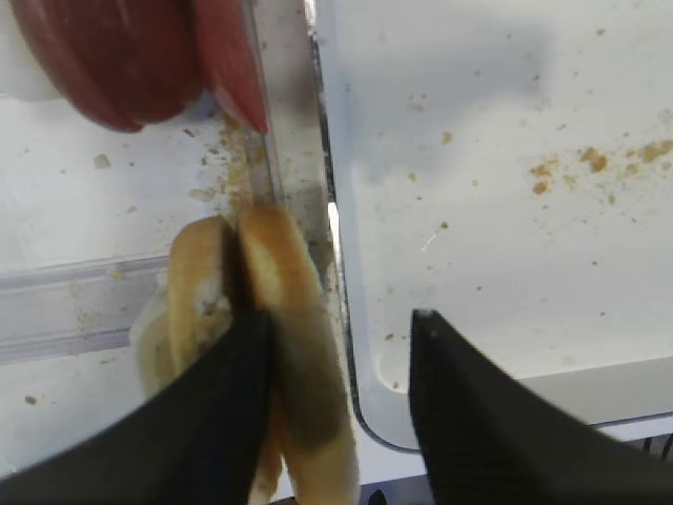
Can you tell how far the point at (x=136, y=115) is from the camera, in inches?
That's 5.6 in.

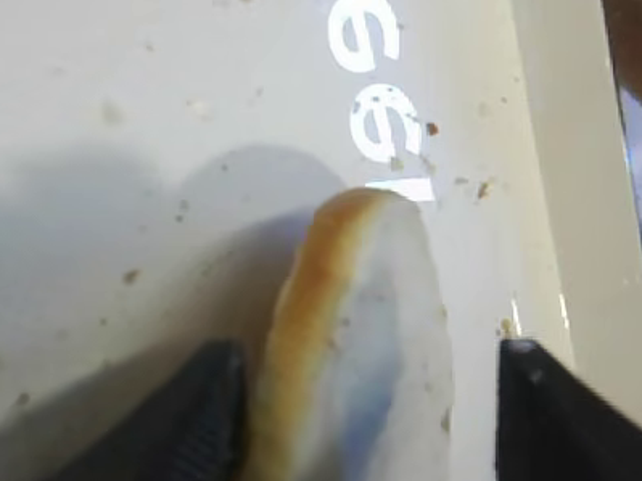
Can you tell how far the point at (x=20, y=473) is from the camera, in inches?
That's 5.1 in.

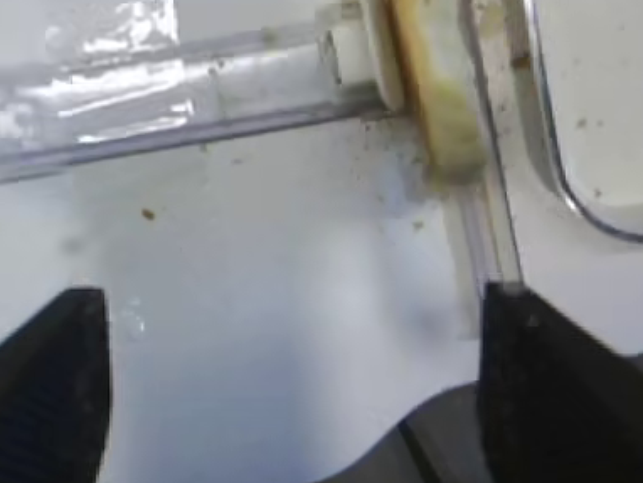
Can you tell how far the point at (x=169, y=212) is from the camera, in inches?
That's 11.2 in.

